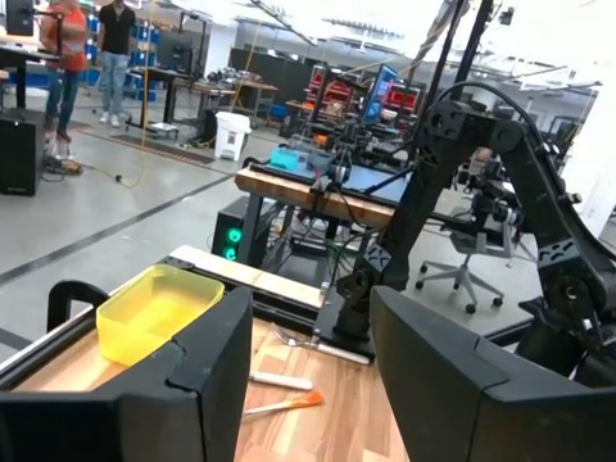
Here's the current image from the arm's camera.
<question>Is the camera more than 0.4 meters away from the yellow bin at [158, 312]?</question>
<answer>yes</answer>
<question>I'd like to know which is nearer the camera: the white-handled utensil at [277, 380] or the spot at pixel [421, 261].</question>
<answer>the white-handled utensil at [277, 380]</answer>
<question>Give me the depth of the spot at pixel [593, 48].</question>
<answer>4.62 meters</answer>
